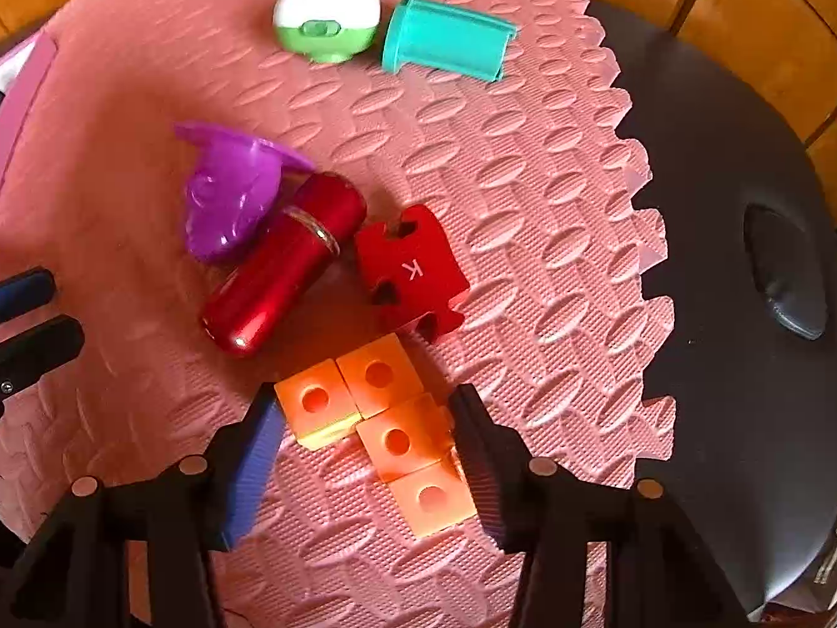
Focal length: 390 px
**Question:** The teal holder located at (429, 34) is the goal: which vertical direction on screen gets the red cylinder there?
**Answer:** up

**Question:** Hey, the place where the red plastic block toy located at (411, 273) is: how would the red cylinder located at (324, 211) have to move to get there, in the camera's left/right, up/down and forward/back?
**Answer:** right 2.8 centimetres, down 2.0 centimetres, forward 0.0 centimetres

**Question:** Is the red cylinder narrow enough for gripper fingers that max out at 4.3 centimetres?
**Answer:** yes

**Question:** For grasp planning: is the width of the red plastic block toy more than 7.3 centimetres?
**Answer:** no

